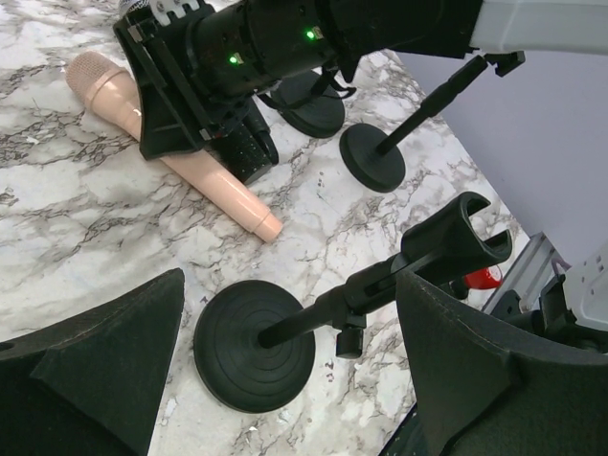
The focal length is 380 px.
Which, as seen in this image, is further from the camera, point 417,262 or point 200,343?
point 200,343

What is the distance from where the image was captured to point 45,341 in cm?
7.9

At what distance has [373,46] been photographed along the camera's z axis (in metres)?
0.203

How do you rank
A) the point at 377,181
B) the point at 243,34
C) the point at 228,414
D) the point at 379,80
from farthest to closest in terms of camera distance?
the point at 379,80 → the point at 377,181 → the point at 228,414 → the point at 243,34

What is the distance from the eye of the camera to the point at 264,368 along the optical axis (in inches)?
12.21

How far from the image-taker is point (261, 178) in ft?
1.382

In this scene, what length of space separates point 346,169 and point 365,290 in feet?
1.045

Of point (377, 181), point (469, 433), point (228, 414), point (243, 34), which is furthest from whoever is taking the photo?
point (377, 181)

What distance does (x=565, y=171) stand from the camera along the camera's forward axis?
643 mm

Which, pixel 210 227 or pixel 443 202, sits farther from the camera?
pixel 443 202

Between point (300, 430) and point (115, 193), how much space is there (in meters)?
0.262

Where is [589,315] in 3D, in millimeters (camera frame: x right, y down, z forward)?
(282, 87, 364)

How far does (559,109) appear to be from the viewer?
0.614 meters

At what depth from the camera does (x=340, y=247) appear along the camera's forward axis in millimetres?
438

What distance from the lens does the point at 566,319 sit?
0.388m

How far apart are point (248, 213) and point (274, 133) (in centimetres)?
14.8

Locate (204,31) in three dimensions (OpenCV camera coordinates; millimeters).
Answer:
(-67, -132, 252)

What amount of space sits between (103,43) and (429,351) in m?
0.438

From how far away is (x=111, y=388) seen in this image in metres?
0.093

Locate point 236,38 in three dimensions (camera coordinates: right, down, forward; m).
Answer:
(-0.043, -0.121, 0.239)

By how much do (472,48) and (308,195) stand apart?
266 millimetres

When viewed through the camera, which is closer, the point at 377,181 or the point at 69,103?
the point at 69,103

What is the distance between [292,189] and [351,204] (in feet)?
0.284
